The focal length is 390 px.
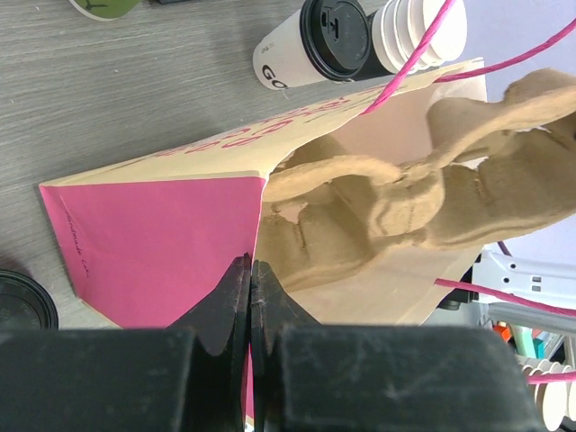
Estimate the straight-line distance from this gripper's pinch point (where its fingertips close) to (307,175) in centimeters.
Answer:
4.5

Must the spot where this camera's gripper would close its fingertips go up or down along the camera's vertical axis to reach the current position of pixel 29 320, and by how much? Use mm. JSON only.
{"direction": "down", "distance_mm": 64}

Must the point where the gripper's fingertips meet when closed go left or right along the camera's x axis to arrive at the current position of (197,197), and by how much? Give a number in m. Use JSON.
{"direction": "left", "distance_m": 0.020}

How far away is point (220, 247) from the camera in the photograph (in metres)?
0.149

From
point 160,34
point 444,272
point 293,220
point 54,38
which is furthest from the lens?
point 160,34

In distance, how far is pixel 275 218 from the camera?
0.769 ft

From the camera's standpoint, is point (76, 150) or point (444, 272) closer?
point (444, 272)

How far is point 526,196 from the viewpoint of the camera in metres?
0.221

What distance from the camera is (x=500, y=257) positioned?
0.502 m

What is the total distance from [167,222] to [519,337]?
3.005ft

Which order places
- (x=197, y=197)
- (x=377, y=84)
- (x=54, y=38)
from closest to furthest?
1. (x=197, y=197)
2. (x=54, y=38)
3. (x=377, y=84)

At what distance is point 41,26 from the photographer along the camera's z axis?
32.0 cm

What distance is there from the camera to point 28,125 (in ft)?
1.033

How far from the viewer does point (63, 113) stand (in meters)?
0.333

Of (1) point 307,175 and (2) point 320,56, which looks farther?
(2) point 320,56

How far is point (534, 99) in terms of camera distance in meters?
0.165

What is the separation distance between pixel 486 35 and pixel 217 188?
2.397 ft

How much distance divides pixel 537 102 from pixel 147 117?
0.332 metres

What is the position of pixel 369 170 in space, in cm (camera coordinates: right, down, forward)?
(3.4, -1.9, 17.0)

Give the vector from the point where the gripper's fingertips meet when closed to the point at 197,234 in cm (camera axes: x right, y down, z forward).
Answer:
(-2.2, -1.1, 0.9)

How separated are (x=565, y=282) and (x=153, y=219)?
0.471 m

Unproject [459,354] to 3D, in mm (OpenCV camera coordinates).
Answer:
(14, 12, 34)

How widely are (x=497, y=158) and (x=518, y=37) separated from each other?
1.860ft

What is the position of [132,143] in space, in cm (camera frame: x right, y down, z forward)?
(-15.4, -7.2, 37.4)

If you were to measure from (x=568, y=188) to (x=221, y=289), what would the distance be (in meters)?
0.196

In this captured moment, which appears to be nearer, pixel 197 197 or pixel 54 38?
pixel 197 197

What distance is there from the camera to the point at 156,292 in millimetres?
208
